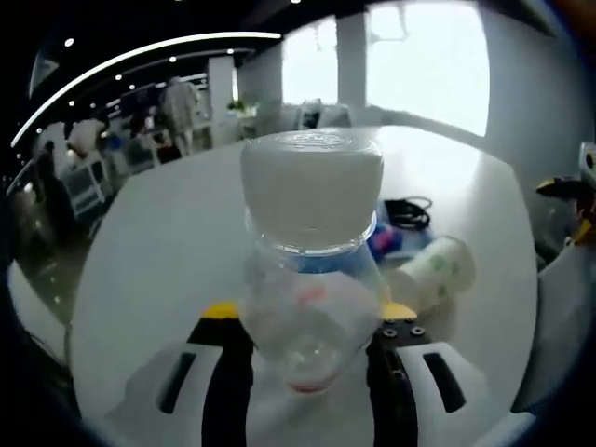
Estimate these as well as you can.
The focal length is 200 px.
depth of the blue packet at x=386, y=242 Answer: Maybe 24.2 cm.
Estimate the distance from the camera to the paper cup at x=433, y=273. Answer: It's roughly 15.2 cm from the lens.
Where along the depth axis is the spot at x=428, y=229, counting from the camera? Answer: 29.8 cm, roughly.
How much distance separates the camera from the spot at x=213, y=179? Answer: It's 49.9 cm away.
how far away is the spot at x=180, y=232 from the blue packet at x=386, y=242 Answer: They're about 33.3 cm apart.
